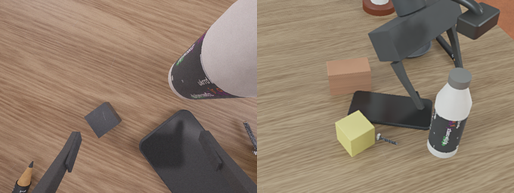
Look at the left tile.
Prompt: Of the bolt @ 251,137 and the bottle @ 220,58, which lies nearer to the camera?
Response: Looks like the bottle.

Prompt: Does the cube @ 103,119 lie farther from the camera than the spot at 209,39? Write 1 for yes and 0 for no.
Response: 1

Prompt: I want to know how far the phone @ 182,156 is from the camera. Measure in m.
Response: Close to 0.174 m.

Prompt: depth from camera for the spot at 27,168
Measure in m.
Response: I'd estimate 0.180 m.

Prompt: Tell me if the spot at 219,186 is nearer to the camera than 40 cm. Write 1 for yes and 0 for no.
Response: 1

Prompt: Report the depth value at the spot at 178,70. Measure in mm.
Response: Maybe 142 mm.

